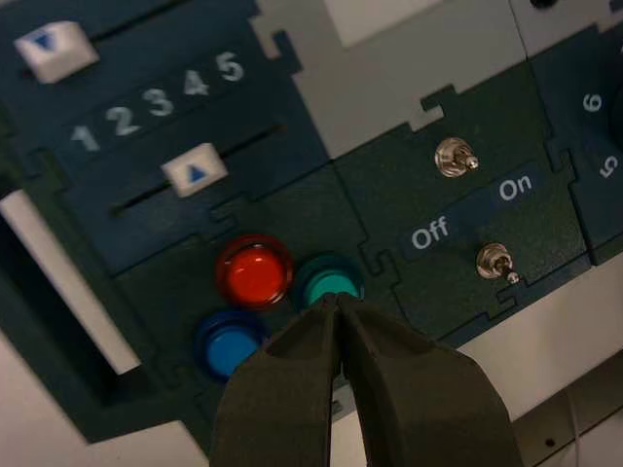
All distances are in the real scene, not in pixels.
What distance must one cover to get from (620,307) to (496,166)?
228 millimetres

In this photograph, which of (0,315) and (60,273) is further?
(60,273)

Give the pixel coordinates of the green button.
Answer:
(328, 284)

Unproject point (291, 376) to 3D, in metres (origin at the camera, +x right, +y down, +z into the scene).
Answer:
(-0.004, 0.028, 0.082)

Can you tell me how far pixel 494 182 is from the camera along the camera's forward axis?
0.192 m

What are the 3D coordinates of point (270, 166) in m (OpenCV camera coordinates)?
(-0.017, -0.027, 0.170)

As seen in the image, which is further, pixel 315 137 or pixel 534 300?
pixel 534 300

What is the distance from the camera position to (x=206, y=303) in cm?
17.5

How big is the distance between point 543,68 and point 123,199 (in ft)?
0.614

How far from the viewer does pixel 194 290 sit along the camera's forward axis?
0.567 ft

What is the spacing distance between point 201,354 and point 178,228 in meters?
0.053

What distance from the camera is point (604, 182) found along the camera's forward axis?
204 millimetres

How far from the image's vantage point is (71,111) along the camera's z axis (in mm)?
151

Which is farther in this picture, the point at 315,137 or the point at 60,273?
the point at 60,273

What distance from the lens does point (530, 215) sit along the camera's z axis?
199mm

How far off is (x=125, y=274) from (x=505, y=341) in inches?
10.61

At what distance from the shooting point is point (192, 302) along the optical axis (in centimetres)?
17.4

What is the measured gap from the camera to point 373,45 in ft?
0.559
